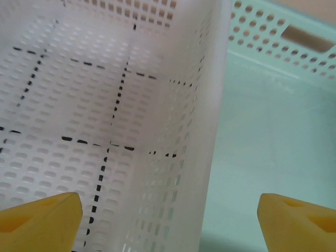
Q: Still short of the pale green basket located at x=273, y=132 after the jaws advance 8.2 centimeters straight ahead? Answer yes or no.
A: yes
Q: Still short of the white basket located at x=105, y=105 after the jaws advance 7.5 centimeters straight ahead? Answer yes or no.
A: yes
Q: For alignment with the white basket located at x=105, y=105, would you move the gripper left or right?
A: left
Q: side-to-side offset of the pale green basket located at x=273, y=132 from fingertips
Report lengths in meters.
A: right 0.137 meters
